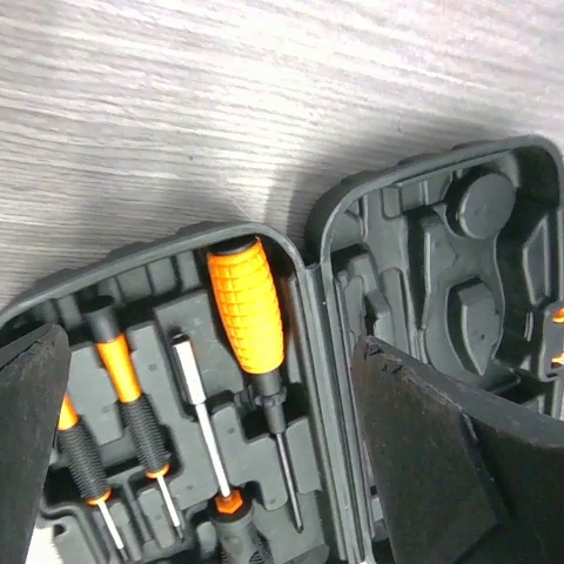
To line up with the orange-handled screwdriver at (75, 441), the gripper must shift left.
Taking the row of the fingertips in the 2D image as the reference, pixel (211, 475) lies below it.
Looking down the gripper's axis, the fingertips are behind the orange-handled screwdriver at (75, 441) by 0.3 in.
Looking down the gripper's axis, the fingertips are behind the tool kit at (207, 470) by 0.4 in.
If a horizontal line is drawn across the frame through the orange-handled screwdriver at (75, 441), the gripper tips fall above it.
